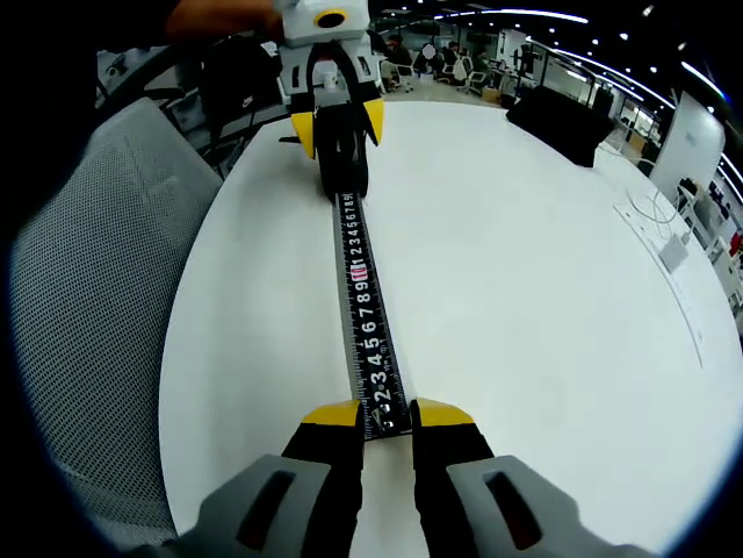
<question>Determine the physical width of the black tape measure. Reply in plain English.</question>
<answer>It's about 25 mm across.</answer>
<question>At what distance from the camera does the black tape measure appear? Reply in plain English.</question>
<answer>135 mm or so.</answer>
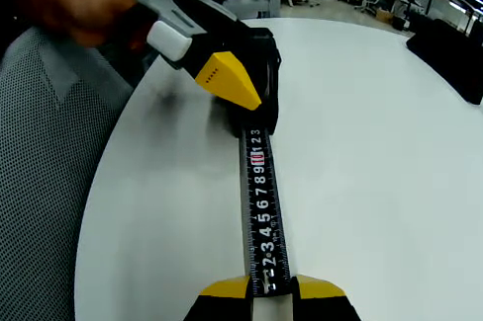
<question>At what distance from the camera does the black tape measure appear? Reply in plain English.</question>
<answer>125 mm or so.</answer>
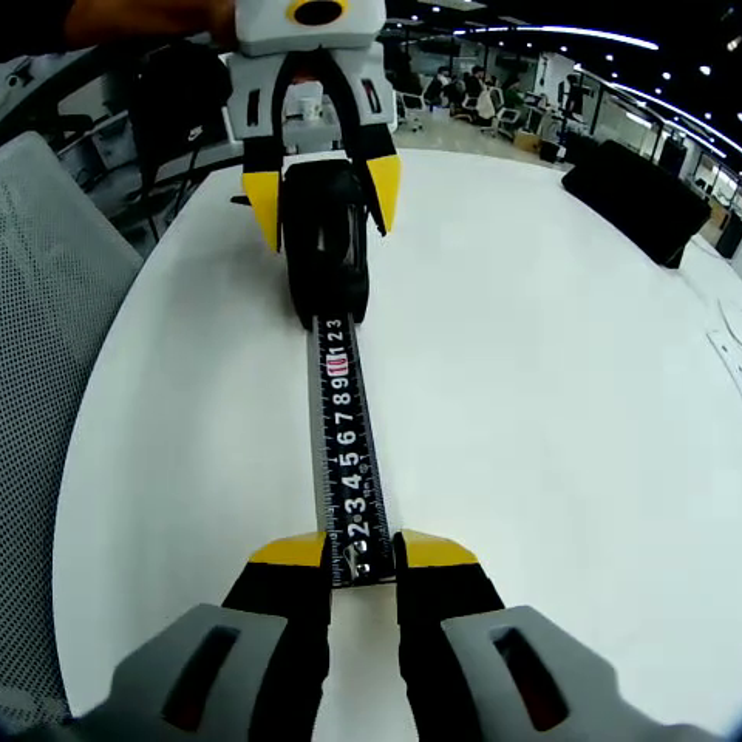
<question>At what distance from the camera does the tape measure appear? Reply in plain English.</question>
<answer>120 mm or so.</answer>
